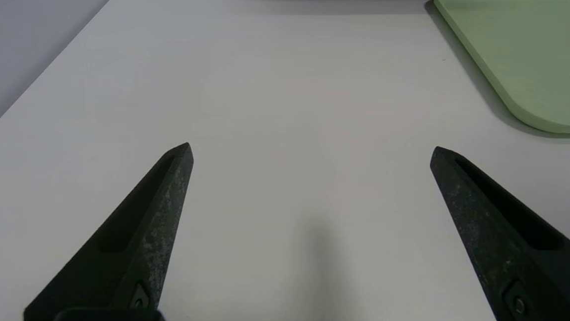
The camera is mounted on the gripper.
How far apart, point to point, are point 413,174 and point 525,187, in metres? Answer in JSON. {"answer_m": 0.073}
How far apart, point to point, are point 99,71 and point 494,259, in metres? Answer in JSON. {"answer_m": 0.354}
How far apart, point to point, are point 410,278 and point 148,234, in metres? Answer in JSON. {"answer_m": 0.144}
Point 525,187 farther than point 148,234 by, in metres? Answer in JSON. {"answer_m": 0.130}
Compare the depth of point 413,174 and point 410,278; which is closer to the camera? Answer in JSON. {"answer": "point 410,278"}
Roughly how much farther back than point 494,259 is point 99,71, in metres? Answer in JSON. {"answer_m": 0.233}
